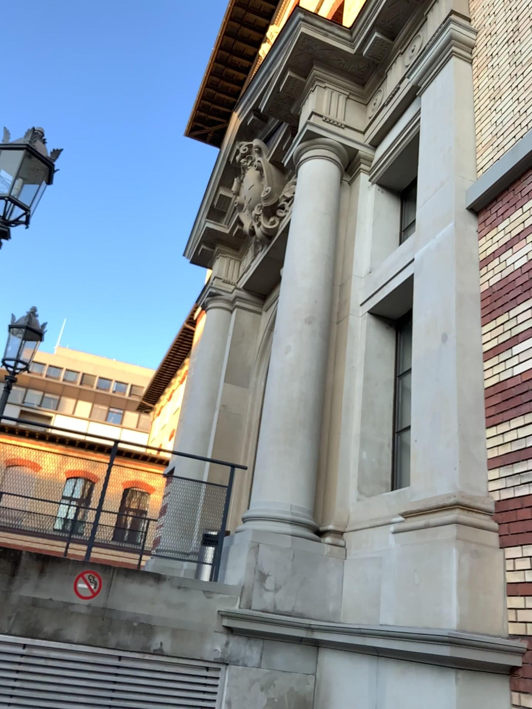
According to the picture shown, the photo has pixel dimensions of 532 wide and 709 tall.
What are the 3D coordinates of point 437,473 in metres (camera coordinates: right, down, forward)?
(1.15, 0.84, 3.94)

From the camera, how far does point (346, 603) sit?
457cm

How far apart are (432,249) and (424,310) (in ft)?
1.75

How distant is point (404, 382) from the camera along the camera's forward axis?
15.7 feet

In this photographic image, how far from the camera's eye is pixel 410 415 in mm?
4512

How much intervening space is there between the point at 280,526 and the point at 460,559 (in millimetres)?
1829

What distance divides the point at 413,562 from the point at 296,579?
4.78 ft

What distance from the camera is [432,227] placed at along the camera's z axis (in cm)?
493

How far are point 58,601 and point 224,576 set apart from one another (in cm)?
126

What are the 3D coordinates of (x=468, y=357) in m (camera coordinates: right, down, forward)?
(1.43, 0.07, 4.17)

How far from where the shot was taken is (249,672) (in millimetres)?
4500

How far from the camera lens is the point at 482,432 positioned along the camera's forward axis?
3959mm

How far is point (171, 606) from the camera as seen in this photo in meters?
4.44

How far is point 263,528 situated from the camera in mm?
4945

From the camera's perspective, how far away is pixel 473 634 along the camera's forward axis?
3.29 m

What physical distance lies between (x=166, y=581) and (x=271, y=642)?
3.16 feet

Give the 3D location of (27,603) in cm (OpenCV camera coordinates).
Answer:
(-164, 178, 410)
